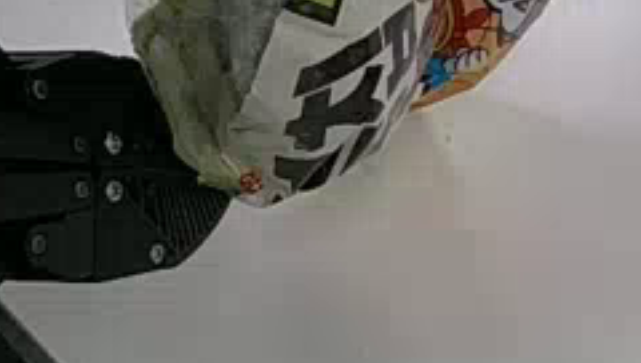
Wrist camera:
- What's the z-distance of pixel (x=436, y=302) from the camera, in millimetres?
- 250 millimetres
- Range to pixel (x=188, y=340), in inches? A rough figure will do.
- 9 inches
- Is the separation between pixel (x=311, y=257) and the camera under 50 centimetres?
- Yep
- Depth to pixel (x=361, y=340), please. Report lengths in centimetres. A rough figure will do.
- 24 centimetres
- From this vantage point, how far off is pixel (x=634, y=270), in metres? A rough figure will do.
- 0.26 metres
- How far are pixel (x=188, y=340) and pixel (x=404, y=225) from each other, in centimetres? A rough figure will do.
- 11 centimetres
